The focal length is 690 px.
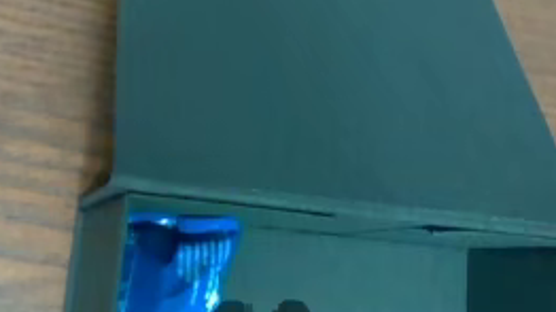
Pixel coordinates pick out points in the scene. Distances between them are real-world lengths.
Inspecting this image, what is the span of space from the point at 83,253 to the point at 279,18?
12.4cm

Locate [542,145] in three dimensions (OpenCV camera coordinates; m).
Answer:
(0.117, -0.005, 0.309)

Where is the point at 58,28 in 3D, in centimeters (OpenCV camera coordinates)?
(-9.6, -5.5, 29.4)

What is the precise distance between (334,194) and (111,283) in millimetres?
81

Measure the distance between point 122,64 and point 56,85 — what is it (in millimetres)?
65

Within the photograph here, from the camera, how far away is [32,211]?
28.2 centimetres

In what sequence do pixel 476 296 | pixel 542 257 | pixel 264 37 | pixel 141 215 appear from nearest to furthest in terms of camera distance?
pixel 141 215 → pixel 264 37 → pixel 542 257 → pixel 476 296

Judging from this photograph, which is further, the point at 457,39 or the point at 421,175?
the point at 457,39

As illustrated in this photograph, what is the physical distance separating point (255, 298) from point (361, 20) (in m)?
0.133

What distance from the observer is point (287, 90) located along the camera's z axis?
26.4cm

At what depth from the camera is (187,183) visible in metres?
0.223

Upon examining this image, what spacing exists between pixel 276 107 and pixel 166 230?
64 mm

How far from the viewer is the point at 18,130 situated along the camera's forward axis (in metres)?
0.283

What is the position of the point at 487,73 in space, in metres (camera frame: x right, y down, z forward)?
(0.097, -0.039, 0.322)

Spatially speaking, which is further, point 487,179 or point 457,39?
point 457,39

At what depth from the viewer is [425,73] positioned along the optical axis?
304mm

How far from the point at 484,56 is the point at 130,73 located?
177 millimetres

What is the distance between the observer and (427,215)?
0.260 meters

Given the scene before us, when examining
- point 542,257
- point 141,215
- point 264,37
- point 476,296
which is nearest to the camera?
point 141,215

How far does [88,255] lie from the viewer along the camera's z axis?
0.870ft

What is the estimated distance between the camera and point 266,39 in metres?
0.276

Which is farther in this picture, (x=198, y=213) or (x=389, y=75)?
(x=389, y=75)

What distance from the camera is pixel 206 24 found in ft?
0.877
